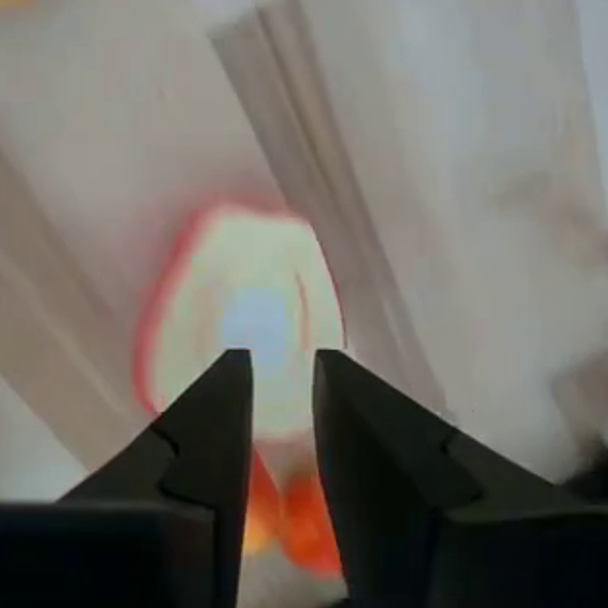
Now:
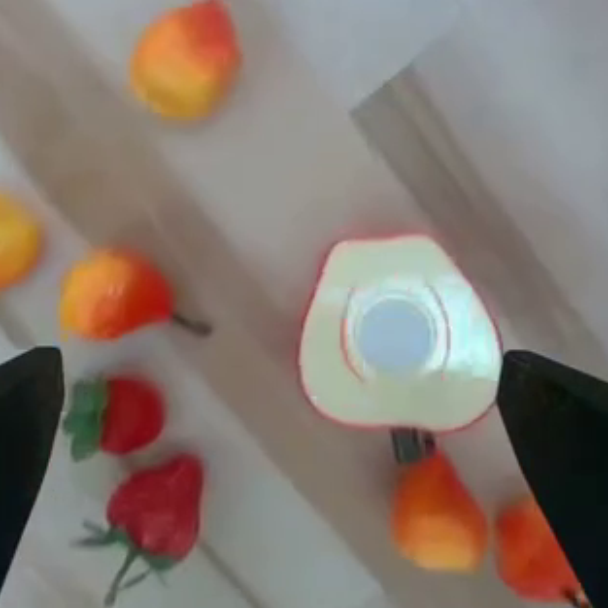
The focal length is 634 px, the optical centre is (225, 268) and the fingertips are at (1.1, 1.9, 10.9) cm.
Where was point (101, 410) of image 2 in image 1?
out of view
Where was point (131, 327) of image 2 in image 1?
out of view
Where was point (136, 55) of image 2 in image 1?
out of view
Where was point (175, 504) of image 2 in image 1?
out of view
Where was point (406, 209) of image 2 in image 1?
[256, 168]
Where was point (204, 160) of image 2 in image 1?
[1, 63]
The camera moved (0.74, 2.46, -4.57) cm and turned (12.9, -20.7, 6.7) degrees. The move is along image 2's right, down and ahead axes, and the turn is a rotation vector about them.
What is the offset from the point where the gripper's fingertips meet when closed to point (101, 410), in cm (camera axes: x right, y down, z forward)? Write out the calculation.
Same point in image 1: out of view, so can't triangulate
Depth by eye ~ 20.0 cm
Right of the camera = (x - centre x) * depth / focal length = (101 - 225) * 20.0 / 634 = -3.9 cm
Down from the camera = (y - centre y) * depth / focal length = (410 - 268) * 20.0 / 634 = 4.5 cm
Offset = (right, down, depth) - fingertips = (-3.9, 4.5, 20.0) - (1.1, 1.9, 10.9) = (-5.0, 2.6, 9.1) cm
Between the fingers? no
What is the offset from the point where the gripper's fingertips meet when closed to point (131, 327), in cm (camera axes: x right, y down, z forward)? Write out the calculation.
Same point in image 1: out of view, so can't triangulate
Depth by eye ~ 18.9 cm
Right of the camera = (x - centre x) * depth / focal length = (131 - 225) * 18.9 / 634 = -2.8 cm
Down from the camera = (y - centre y) * depth / focal length = (327 - 268) * 18.9 / 634 = 1.8 cm
Offset = (right, down, depth) - fingertips = (-2.8, 1.8, 18.9) - (1.1, 1.9, 10.9) = (-3.9, -0.1, 8.0) cm
Between the fingers? no
